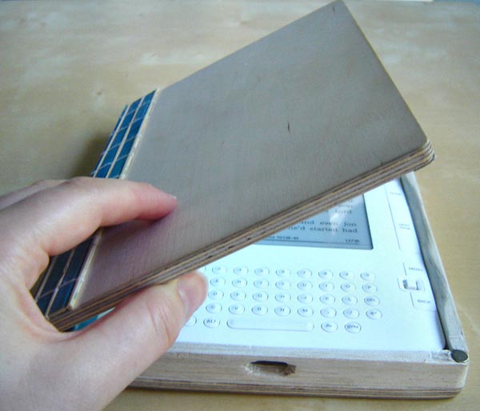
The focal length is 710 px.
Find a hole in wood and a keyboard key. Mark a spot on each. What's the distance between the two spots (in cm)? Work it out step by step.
Hole in wood: at (271, 368), depth ≈ 34.6 cm
Keyboard key: at (270, 324), depth ≈ 34.9 cm
Difference in the image plane ≈ 2.1 cm
Depth difference = 34.9 - 34.6 = 0.3 cm
Distance = √(difference in the image plane² + depth difference²) = √(2.1² + 0.3²) = 2.1 cm
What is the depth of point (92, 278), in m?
0.334
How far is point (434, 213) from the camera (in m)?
0.444
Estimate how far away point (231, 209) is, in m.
0.321
